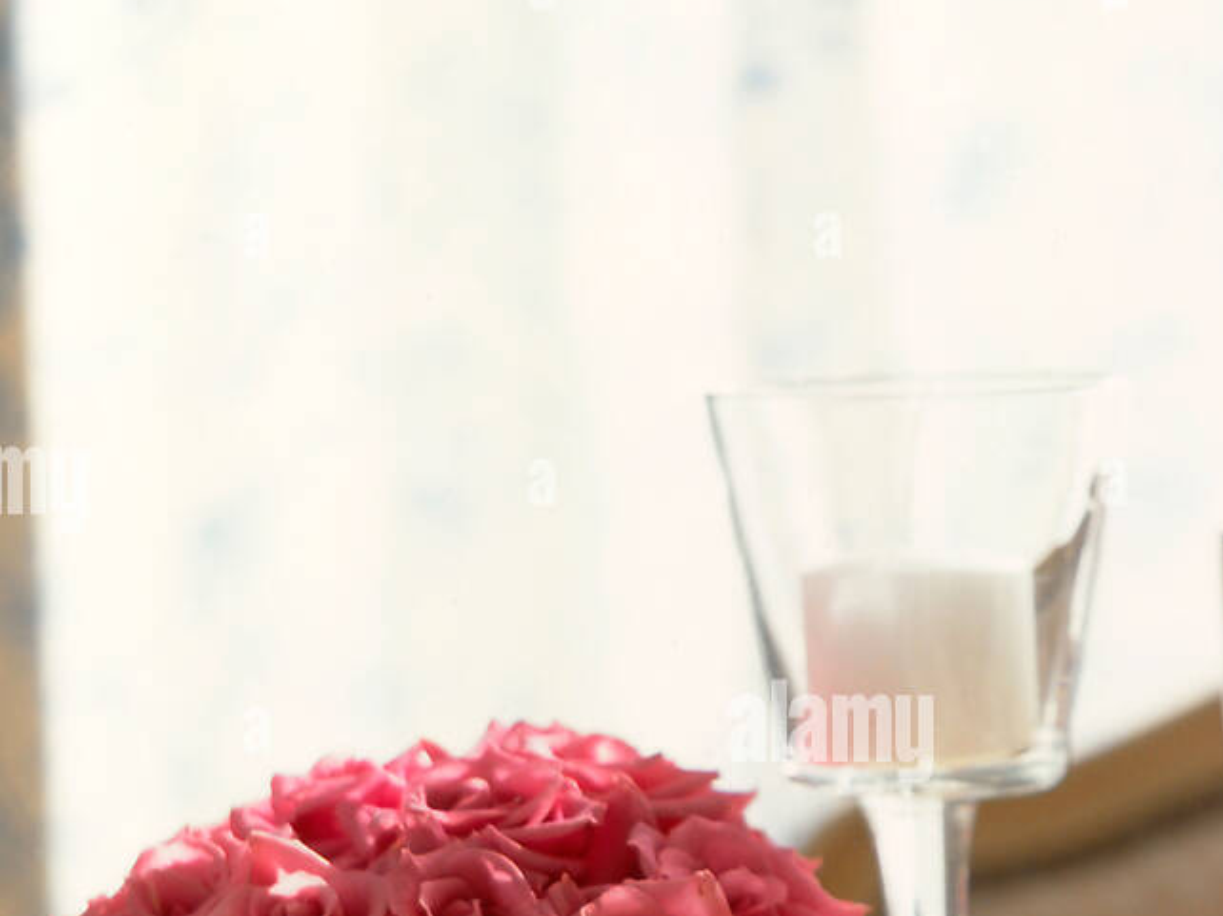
Prompt: Estimate the white pillar candle's real width, not how big it looks in the image. Use meters.
Response: 0.07

